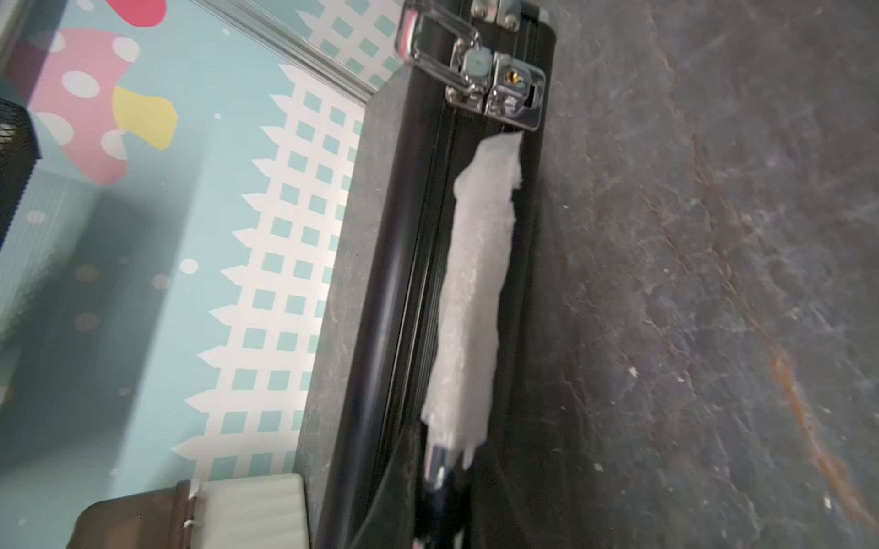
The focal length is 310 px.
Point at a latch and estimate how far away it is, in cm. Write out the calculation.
Location: (496, 86)
Edge pixels: (400, 24), (541, 116)
Span in pixels = √((541 - 400)² + (116 - 24)²) = 168 px
Real span ≈ 6.3 cm
Distance = focal length · real span / span in pixels = 310 · 6.3 / 168 = 11.6 cm
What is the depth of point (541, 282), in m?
0.224
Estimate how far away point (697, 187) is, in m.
0.166
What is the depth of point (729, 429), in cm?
13.6
